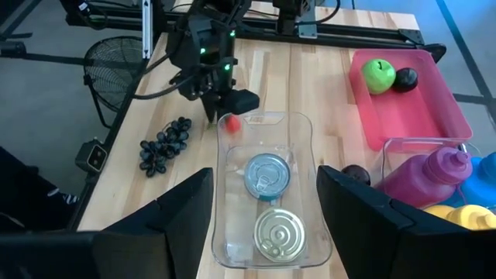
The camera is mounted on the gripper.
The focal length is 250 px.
**To centre the yellow bottle at [470, 216] in view, should the wrist camera pan left or right?**
right

**To slide the blue bottle at [477, 187] toward the centre of the photo, which side of it should you push on, right or left?**
right

**With the camera turning rightward, would whatever is at the centre of the current view leave the shot earlier or later than the purple bottle at [421, 183]?**
earlier

**After a horizontal flip of this photo, the gripper would be on which side of the purple bottle at [421, 183]: right or left?**
right

**Suppose the planner flips the frame vertically. Which side, left or right, holds the blue bottle at [477, 187]?**
right

